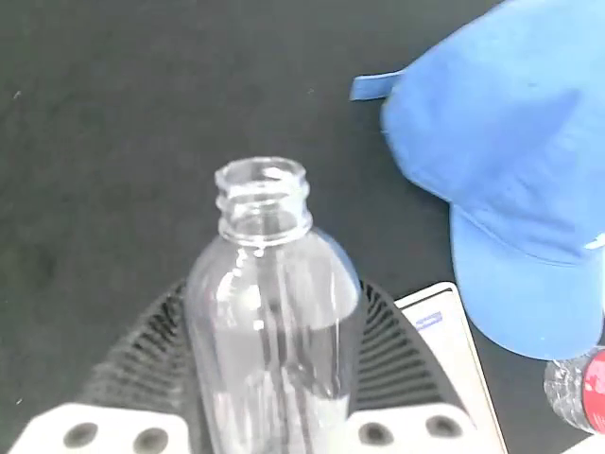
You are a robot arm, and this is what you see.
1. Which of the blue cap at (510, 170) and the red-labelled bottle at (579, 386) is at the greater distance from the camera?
The red-labelled bottle is deeper.
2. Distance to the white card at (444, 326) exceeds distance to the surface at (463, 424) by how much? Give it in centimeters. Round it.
The white card at (444, 326) sits 22 cm further back.
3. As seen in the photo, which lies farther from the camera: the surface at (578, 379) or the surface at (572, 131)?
Farther: the surface at (578, 379)
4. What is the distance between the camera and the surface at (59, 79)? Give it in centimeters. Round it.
Maybe 25 cm.
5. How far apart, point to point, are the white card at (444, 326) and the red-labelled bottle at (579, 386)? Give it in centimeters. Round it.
Close to 11 cm.
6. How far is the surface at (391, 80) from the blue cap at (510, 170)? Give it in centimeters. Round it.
Roughly 11 cm.
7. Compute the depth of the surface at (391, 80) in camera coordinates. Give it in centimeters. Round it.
Maybe 31 cm.
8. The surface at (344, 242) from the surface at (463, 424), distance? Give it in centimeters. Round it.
~21 cm
